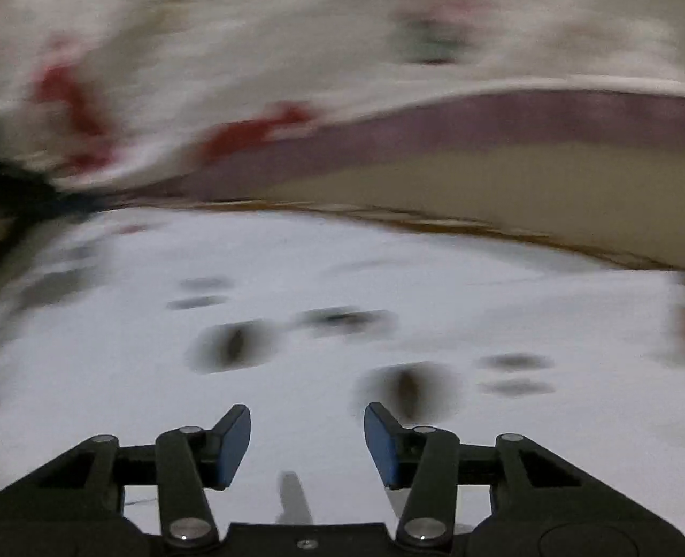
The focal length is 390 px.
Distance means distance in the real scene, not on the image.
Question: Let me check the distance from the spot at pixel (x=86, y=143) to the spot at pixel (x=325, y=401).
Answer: Approximately 55.8 centimetres.

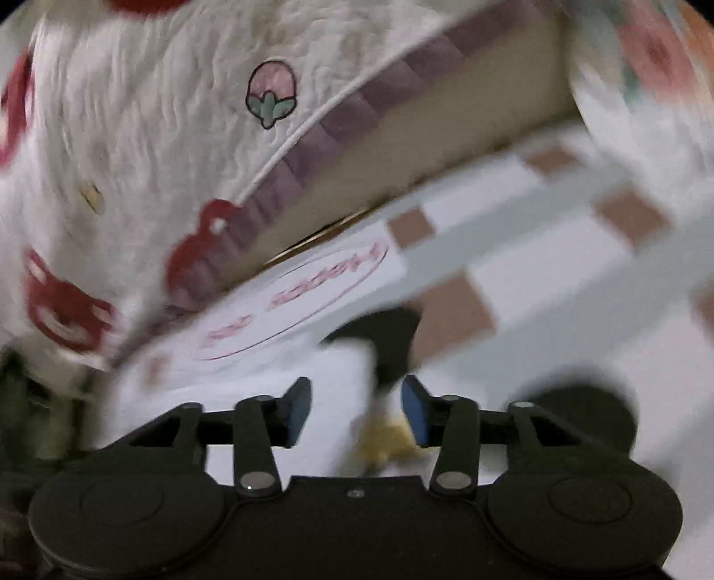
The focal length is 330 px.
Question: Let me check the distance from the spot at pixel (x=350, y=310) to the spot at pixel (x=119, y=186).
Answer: Approximately 35.1 centimetres.

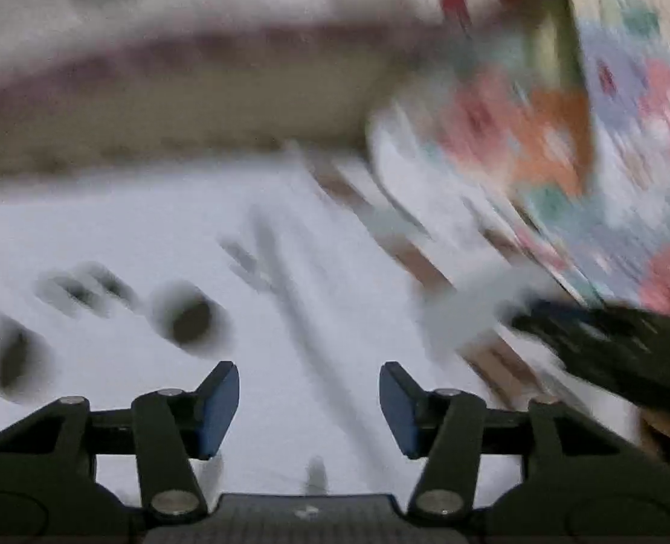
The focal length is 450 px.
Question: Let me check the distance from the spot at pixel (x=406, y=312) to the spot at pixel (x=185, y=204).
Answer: Approximately 20.8 centimetres.

